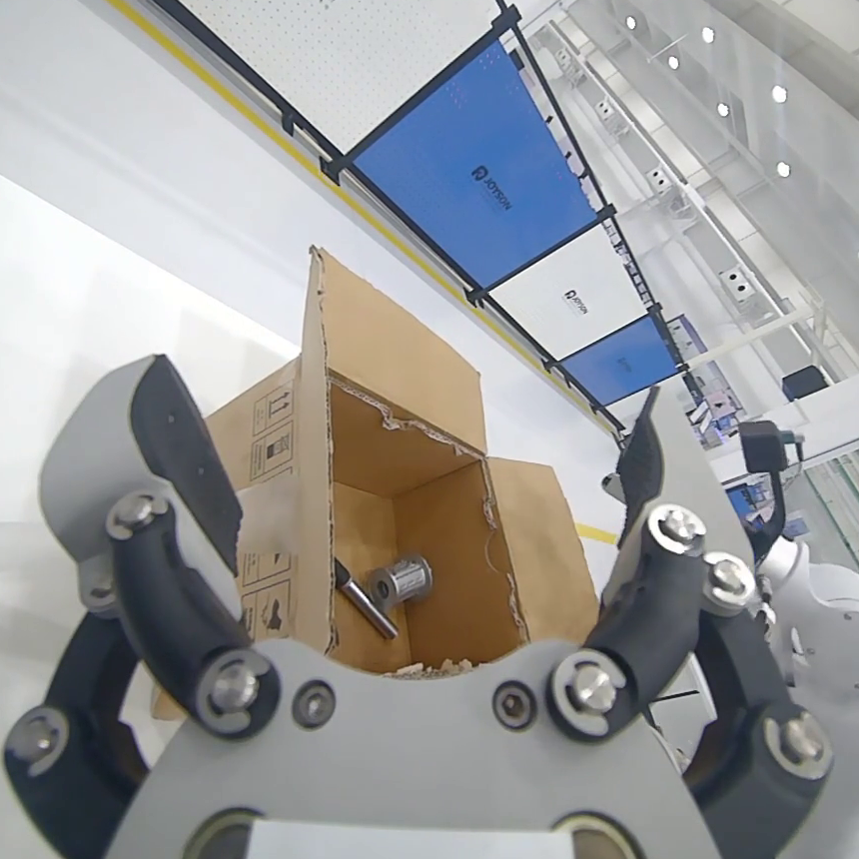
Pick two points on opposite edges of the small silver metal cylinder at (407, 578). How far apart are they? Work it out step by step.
Real size ≈ 7.6 cm
Edges: (368, 593), (430, 570)
Apparent size = √((430 − 368)² + (593 − 570)²) = 66 px
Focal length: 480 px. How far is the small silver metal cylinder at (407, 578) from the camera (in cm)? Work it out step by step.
Depth = focal length × real size ÷ apparent size = 480 × 7.6 ÷ 66 = 55.3 cm
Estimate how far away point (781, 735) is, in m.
0.060
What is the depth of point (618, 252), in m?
3.204
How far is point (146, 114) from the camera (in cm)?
157.3
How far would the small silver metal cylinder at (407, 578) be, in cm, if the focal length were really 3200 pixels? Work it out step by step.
Depth = focal length × real size ÷ apparent size = 3200 × 7.6 ÷ 66 = 368.5 cm
